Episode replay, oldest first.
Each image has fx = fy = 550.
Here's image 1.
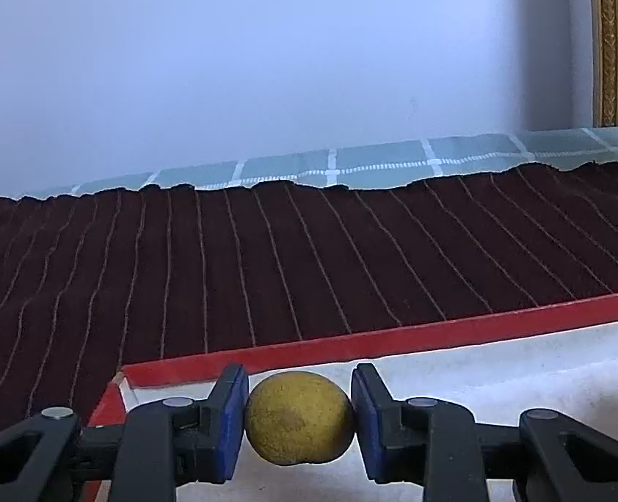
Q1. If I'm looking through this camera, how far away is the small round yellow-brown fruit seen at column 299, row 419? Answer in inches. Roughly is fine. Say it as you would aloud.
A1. five inches

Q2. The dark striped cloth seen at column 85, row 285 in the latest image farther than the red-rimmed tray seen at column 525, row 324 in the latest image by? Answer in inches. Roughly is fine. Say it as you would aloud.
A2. five inches

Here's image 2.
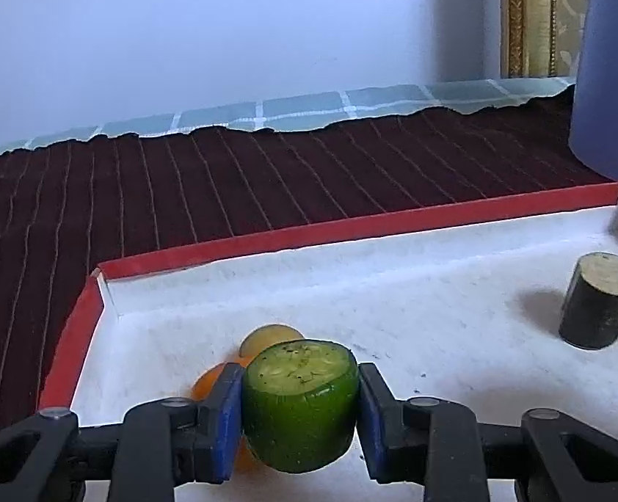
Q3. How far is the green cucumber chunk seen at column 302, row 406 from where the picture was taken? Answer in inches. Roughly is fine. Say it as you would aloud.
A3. five inches

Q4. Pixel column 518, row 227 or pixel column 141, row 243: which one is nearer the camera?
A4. pixel column 518, row 227

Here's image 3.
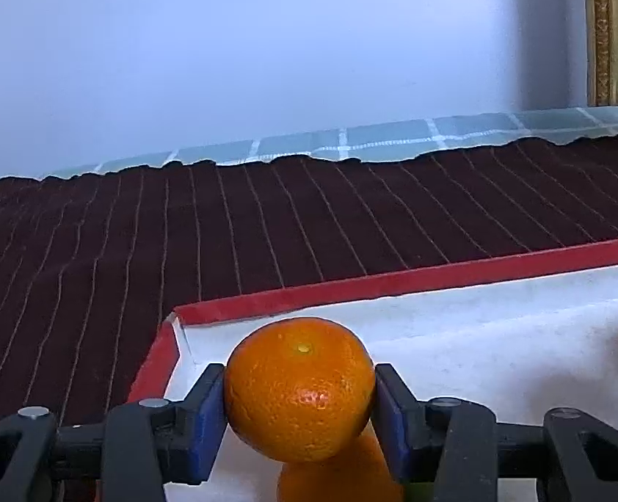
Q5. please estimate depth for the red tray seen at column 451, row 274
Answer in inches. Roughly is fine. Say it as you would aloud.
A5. ten inches

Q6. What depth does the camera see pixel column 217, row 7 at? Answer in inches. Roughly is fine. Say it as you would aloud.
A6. twenty-nine inches

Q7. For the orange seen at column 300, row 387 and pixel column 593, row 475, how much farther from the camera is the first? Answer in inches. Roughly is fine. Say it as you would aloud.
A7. two inches

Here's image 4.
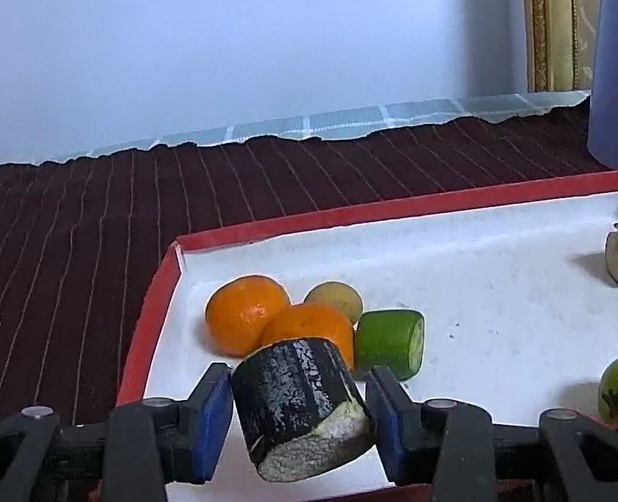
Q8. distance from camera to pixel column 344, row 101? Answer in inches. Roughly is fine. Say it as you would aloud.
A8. thirty-four inches

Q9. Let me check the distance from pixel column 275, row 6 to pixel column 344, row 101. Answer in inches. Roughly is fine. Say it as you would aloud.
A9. seven inches

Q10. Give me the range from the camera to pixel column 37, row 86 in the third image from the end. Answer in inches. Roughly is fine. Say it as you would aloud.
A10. thirty-two inches

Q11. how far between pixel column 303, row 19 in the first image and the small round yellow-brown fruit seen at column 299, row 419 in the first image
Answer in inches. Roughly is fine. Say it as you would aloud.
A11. twenty-six inches

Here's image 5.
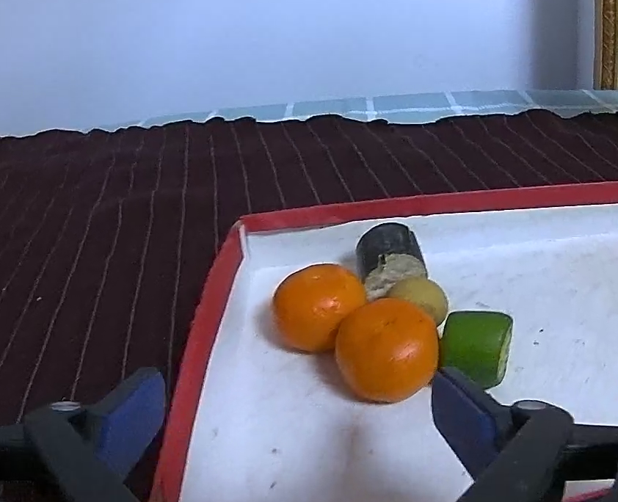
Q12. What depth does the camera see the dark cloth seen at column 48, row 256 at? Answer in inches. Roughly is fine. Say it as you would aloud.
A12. fourteen inches

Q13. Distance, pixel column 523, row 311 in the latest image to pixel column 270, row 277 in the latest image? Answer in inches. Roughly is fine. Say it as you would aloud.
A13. five inches

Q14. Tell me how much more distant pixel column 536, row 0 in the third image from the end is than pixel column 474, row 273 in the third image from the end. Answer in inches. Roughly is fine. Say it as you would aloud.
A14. sixteen inches

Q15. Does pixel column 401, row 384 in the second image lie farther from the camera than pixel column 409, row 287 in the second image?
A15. no

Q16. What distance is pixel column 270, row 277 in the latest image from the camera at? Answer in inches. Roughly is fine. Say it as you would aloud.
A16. twelve inches

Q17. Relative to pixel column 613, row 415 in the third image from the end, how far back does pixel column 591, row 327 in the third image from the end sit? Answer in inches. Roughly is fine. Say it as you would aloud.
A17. two inches

